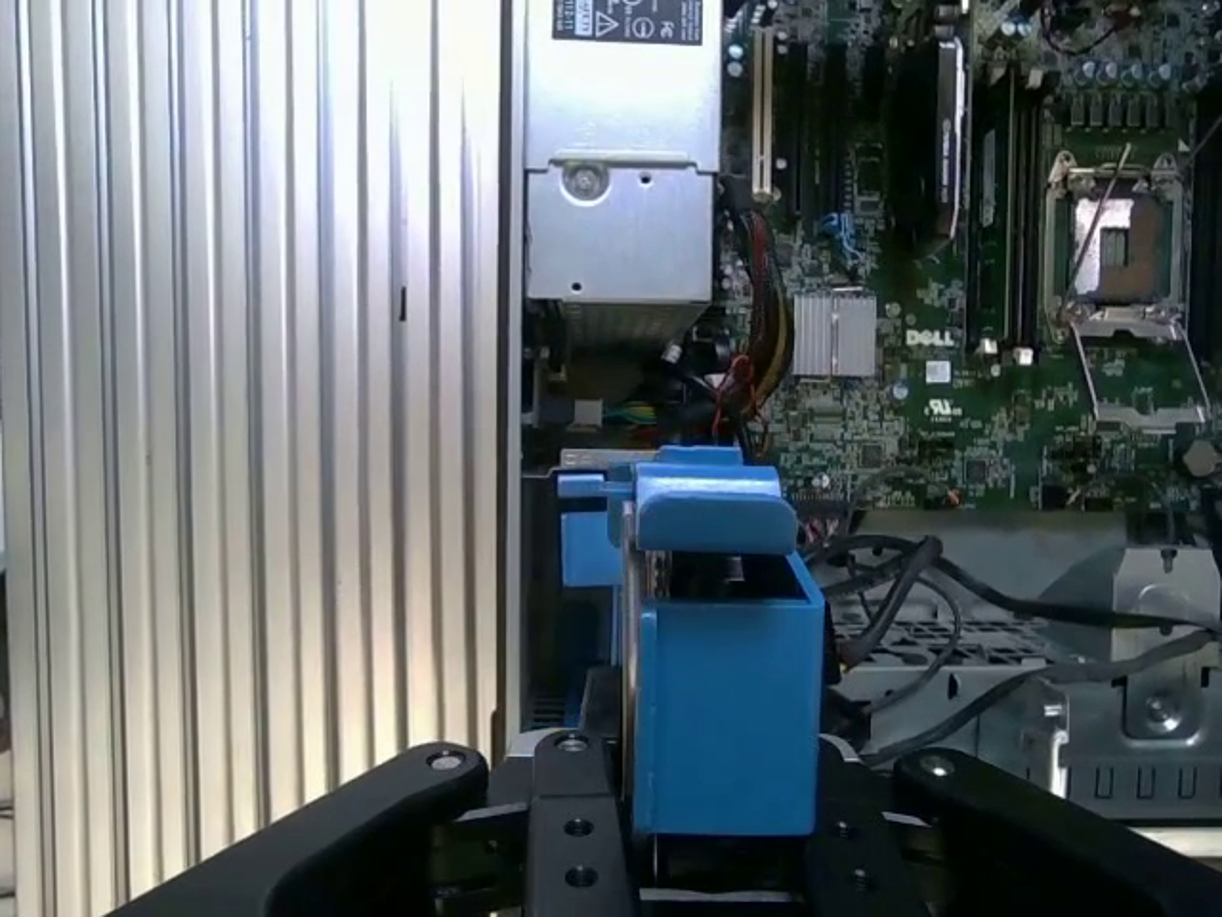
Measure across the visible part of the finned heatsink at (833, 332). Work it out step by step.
Actual size: about 4.3 cm
Opposite edges: (833, 293), (833, 375)
Size in the image = 375 - 293 = 82 px
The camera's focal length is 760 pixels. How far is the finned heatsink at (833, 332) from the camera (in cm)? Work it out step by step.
Depth = focal length * actual size / size in the image = 760 * 4.3 / 82 = 39.9 cm
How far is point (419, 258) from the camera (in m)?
0.41
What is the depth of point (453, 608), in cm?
41.7
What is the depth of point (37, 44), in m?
0.40
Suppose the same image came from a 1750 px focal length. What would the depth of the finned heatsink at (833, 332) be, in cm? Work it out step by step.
Depth = focal length * actual size / size in the image = 1750 * 4.3 / 82 = 91.8 cm
